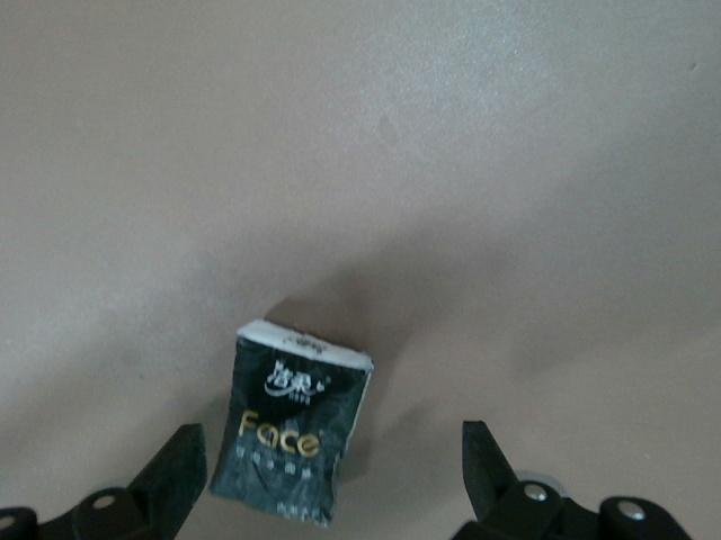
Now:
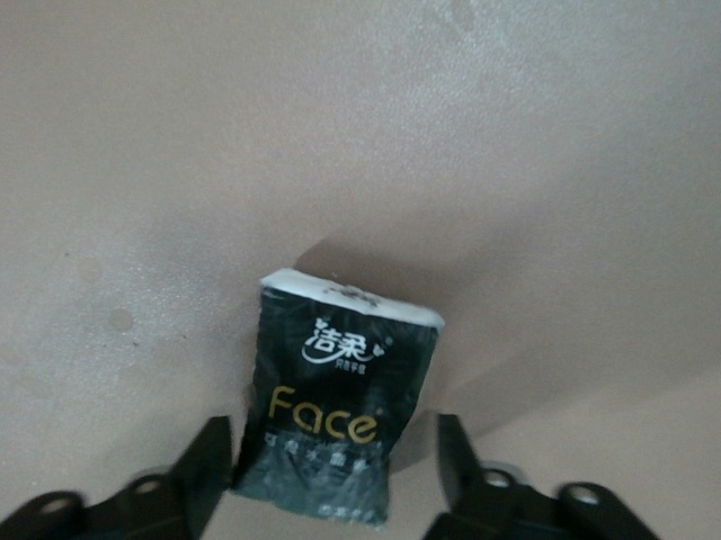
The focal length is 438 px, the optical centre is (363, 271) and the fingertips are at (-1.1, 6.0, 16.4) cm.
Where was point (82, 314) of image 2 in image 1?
[100, 352]
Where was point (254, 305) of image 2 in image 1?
[233, 347]
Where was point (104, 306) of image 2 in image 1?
[117, 346]
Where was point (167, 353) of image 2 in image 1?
[166, 383]
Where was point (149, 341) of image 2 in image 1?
[152, 373]
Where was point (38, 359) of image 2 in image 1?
[64, 386]
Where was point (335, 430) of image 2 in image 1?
[288, 446]
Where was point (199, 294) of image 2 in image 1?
[192, 338]
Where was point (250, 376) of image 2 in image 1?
[227, 403]
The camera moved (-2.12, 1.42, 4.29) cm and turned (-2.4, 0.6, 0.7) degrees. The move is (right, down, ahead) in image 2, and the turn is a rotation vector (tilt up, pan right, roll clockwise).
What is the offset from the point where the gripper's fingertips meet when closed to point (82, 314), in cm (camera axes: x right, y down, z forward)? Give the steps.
In image 1: (100, 352)
Lens distortion: small
Without the rotation = (100, 352) rotated by (2.4, -0.6, -0.7) degrees = (96, 337)
Parallax in y = 337 - 314 = 23 px
Pixels from centre = 337 - 271 = 66 px
Depth = (focal length * move down - pixels from centre * move ahead) / parallax = (438 * 1.42 - 66 * 4.29) / 23 = (621.96 - 283.14) / 23 = 338.82 / 23 = 14.7 cm
Right of the camera = (x - centre x) * depth / focal length = (82 - 363) * 14.7 / 438 = -9.4 cm
Down from the camera = (y - centre y) * depth / focal length = (314 - 271) * 14.7 / 438 = 1.4 cm
Offset = (right, down, depth) - fingertips = (-9.4, 1.4, 14.7) - (-1.1, 6.0, 16.4) = (-8.3, -4.6, -1.7) cm
Would closing now pinch that exact spot? no
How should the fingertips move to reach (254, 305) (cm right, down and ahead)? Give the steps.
In image 1: (233, 347)
Lens distortion: small
Without the rotation = (233, 347) rotated by (2.4, -0.6, -0.7) degrees = (230, 330)
Parallax in y = 330 - 305 = 25 px
Pixels from centre = 330 - 271 = 59 px
Depth = (focal length * move down - pixels from centre * move ahead) / parallax = (438 * 1.42 - 59 * 4.29) / 25 = (621.96 - 253.11) / 25 = 368.85 / 25 = 14.8 cm
Right of the camera = (x - centre x) * depth / focal length = (254 - 363) * 14.8 / 438 = -3.7 cm
Down from the camera = (y - centre y) * depth / focal length = (305 - 271) * 14.8 / 438 = 1.1 cm
Offset = (right, down, depth) - fingertips = (-3.7, 1.1, 14.8) - (-1.1, 6.0, 16.4) = (-2.6, -4.9, -1.6) cm
Would closing now pinch that exact spot? no
